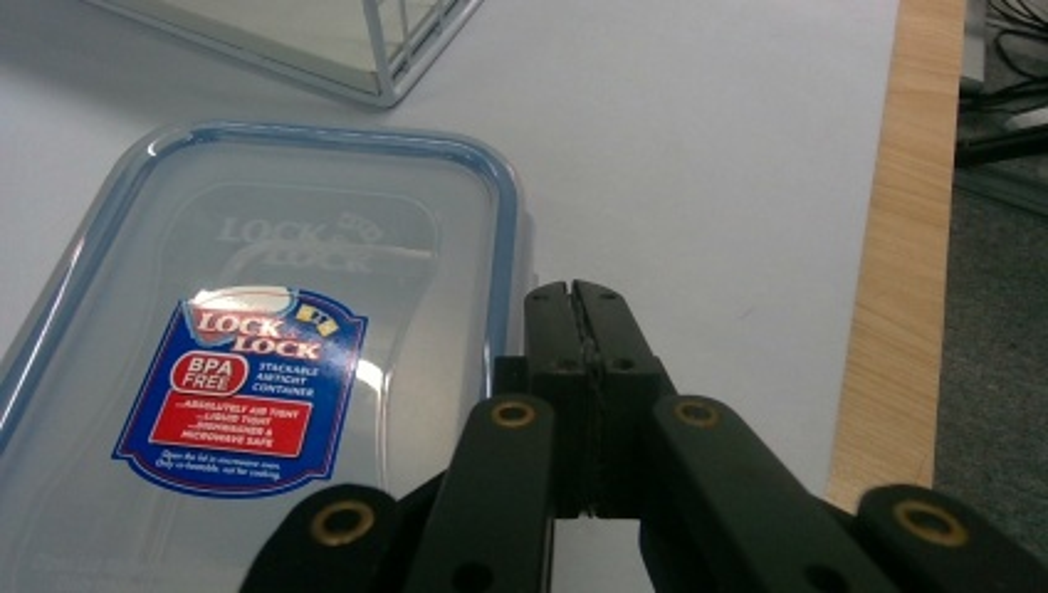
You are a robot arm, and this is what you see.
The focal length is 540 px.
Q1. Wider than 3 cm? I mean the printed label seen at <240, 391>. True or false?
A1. True.

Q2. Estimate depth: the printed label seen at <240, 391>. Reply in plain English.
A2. Approximately 13.6 cm.

